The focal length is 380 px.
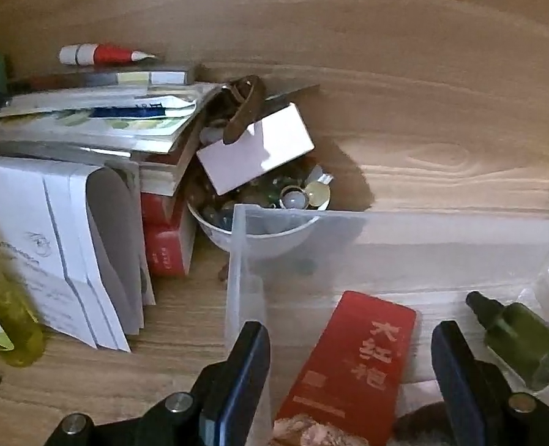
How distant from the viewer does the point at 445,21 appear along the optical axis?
24.7 cm

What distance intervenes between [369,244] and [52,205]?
0.191m

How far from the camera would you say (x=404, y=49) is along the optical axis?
0.871ft

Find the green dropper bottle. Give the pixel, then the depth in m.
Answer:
(527, 345), 0.183 m

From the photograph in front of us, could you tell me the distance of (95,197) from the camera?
0.543 feet

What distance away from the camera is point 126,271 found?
21.4 cm

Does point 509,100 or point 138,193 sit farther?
point 509,100

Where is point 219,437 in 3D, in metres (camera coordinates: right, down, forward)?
(-0.014, 0.045, 0.070)

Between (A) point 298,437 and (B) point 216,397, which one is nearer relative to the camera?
(B) point 216,397

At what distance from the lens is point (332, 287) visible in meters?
0.268

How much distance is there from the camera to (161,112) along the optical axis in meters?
0.188

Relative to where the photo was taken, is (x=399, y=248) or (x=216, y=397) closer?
(x=216, y=397)

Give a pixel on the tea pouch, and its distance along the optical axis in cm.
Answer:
(352, 379), 18.9 cm

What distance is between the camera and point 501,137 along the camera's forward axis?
1.024 feet

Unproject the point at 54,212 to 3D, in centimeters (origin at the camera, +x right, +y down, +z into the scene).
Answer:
(-10.7, -0.6, 15.8)

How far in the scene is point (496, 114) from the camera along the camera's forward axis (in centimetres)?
29.8

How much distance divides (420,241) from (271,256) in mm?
101

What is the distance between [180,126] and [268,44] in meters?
0.130

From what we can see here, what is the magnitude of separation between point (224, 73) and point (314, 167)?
0.104 m
